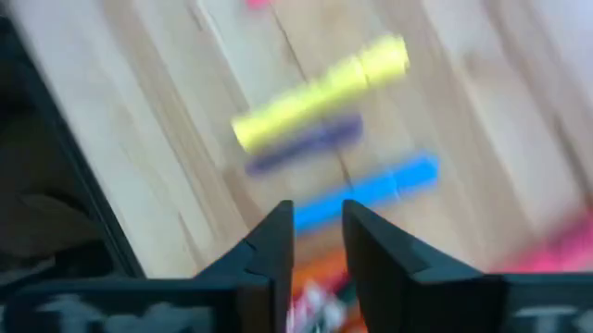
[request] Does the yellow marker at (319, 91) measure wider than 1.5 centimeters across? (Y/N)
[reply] Y
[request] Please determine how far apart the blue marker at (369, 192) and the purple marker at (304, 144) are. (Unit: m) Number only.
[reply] 0.057
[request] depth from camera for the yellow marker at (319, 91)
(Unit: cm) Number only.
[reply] 20.5
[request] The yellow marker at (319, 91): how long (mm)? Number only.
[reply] 131
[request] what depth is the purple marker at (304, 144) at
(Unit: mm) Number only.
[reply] 219
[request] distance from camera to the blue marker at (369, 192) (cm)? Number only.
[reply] 20.7
